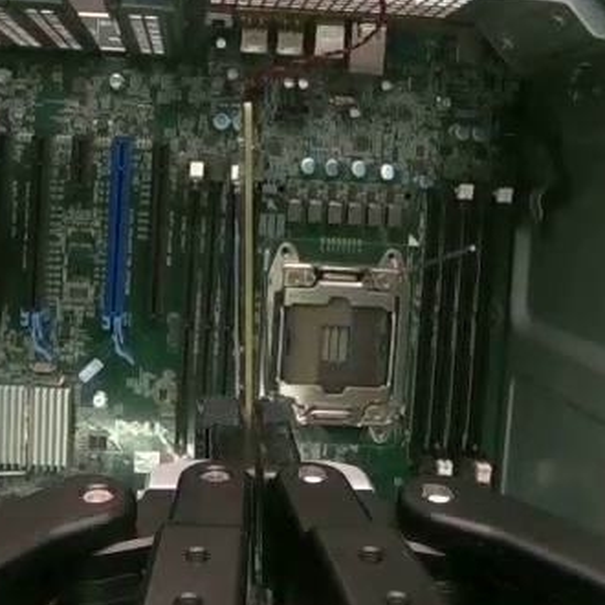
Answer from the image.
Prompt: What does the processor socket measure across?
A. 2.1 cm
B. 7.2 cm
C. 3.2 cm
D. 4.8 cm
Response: B

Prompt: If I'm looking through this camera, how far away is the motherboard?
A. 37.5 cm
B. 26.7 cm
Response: A

